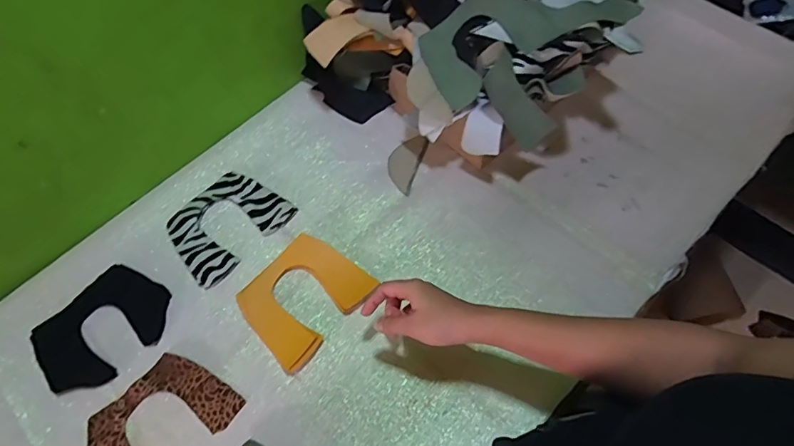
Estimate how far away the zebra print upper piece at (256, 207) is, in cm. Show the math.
Endpoints: (194, 280), (287, 199)
True size ≈ 16.8 cm
Apparent size = √((287 − 194)² + (280 − 199)²) = 123 px
Focal length ≈ 490 px
Distance = focal length × true size / apparent size = 490 × 16.8 / 123 = 66.9 cm
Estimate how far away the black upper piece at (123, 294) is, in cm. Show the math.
Endpoints: (46, 381), (165, 286)
True size ≈ 18.9 cm
Apparent size = √((165 − 46)² + (381 − 286)²) = 152 px
Distance = focal length × true size / apparent size = 490 × 18.9 / 152 = 60.9 cm
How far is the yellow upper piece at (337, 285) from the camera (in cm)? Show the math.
Endpoints: (342, 254), (262, 342)
True size ≈ 14.8 cm
Apparent size = √((342 − 262)² + (342 − 254)²) = 119 px
Distance = focal length × true size / apparent size = 490 × 14.8 / 119 = 60.9 cm
